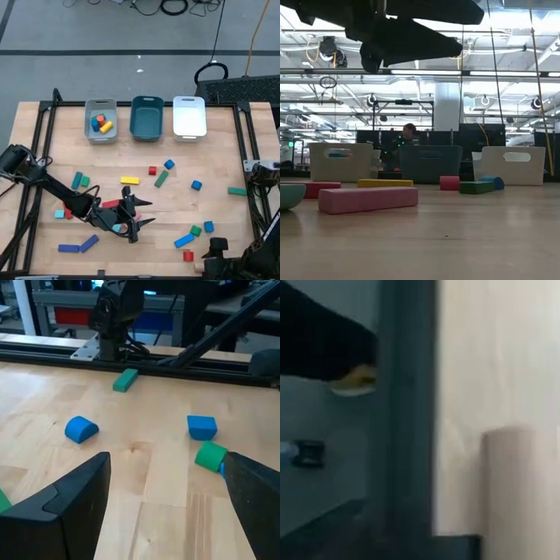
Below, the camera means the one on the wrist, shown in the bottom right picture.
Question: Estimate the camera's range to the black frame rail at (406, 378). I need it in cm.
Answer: 16.0 centimeters

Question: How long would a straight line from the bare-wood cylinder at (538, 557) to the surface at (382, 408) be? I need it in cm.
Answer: 6.5 centimeters

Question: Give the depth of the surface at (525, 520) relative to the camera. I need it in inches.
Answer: 4.9 inches

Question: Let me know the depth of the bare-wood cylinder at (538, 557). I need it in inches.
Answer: 4.8 inches

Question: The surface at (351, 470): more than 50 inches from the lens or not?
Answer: no

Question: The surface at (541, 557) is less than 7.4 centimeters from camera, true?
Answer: no

